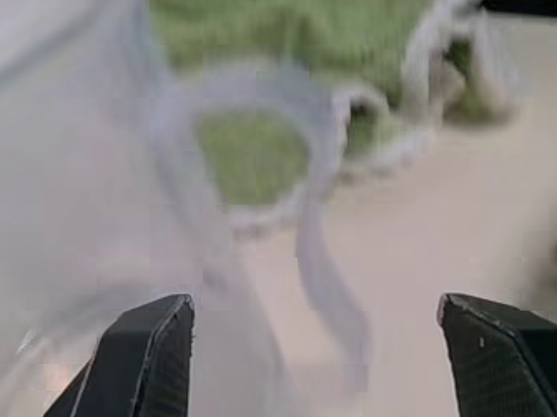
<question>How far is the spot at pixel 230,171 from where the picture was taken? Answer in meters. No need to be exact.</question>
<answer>0.25 meters from the camera.</answer>
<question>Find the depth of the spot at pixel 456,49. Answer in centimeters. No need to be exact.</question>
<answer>I'd say 25 centimeters.</answer>
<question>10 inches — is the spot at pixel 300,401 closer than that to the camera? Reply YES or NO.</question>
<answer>YES</answer>
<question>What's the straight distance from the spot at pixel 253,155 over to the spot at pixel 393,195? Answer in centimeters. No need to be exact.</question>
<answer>Roughly 6 centimeters.</answer>
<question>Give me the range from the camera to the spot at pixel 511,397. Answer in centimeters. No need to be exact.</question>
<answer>7 centimeters.</answer>
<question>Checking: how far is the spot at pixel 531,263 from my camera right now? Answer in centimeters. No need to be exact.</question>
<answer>18 centimeters.</answer>
